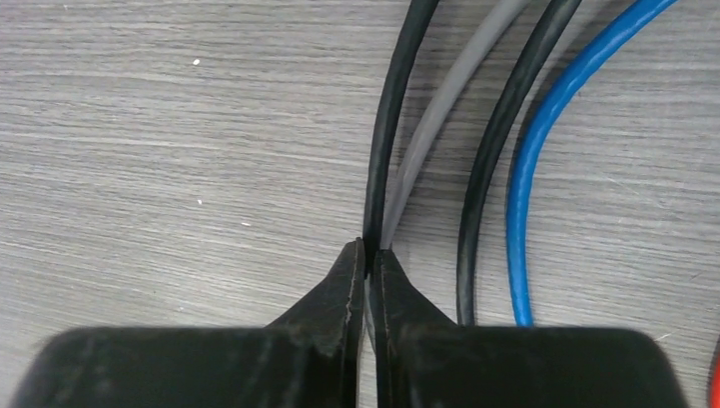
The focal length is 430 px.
Prompt: The spot at pixel column 340, row 372 vs the spot at pixel column 104, row 34, which is nearer the lens?
Response: the spot at pixel column 340, row 372

Prompt: Depth reading at the spot at pixel column 281, row 81 in cm? Round it.
Response: 14 cm

Prompt: Quick one: depth of the spot at pixel column 42, row 4 in cm? Round it.
Response: 16 cm

